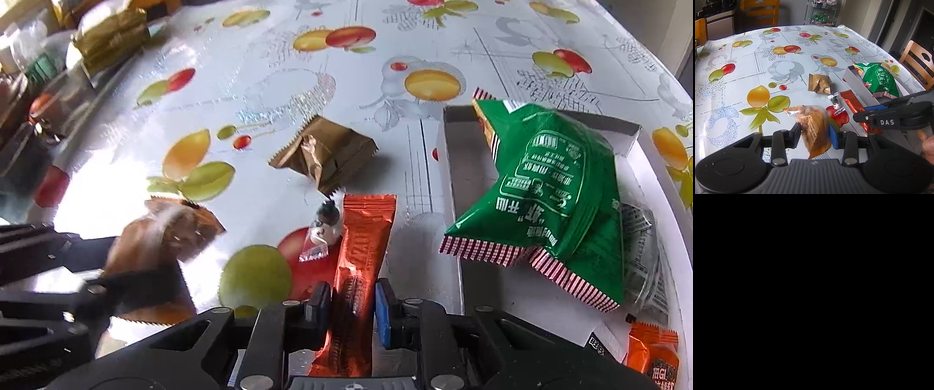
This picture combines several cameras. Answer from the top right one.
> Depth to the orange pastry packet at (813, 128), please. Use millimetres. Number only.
134
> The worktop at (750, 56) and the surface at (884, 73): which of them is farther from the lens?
worktop at (750, 56)
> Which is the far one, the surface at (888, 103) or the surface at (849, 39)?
surface at (849, 39)
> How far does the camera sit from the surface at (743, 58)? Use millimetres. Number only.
322
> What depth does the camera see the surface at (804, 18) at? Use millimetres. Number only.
1311
